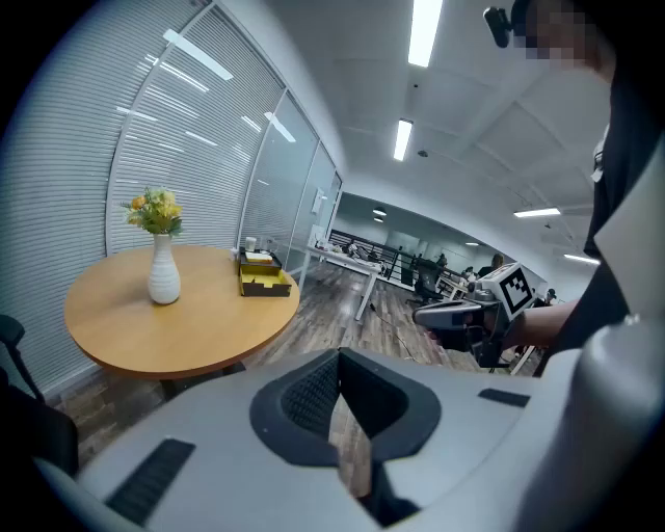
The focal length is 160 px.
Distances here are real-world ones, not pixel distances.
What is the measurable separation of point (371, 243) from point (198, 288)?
4.437 meters

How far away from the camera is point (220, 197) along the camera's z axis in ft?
3.571

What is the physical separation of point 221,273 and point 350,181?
13.524 feet

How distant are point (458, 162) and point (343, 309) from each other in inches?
147.95

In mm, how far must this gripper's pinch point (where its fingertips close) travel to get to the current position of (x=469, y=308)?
206

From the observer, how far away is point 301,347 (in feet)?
4.405

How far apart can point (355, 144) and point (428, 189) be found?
80.83 inches

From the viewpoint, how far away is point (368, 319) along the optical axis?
2218mm

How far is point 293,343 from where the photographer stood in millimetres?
1361

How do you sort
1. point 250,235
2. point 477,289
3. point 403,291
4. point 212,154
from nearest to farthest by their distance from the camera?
1. point 477,289
2. point 212,154
3. point 250,235
4. point 403,291

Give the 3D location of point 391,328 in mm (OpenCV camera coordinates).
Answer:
(824, 889, 2119)

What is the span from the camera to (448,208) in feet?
10.818

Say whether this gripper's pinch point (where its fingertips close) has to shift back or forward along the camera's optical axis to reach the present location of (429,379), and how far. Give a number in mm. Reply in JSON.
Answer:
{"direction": "back", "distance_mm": 51}

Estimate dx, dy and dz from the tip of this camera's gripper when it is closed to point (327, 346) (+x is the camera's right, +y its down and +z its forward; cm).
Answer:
(-7.3, 73.0, 134.9)

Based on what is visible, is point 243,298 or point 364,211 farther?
point 364,211

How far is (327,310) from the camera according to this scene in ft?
7.022

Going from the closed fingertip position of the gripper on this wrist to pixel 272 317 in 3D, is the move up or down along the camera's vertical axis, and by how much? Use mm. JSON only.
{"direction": "down", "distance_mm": 108}

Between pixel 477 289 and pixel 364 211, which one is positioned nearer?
pixel 477 289

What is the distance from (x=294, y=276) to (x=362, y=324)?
164.1 cm

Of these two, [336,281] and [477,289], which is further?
[336,281]

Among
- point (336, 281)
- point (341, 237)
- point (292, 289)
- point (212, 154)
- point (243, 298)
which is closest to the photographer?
point (243, 298)

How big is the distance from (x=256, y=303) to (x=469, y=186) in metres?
4.768

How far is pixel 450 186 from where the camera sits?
3.067 metres

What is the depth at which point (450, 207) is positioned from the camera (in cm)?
326.2

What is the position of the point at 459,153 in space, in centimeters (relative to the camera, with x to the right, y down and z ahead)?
(245.2, -224.6, 216.4)

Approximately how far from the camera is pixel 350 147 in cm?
306.6

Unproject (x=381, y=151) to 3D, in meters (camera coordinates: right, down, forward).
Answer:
(1.062, -2.615, 2.958)
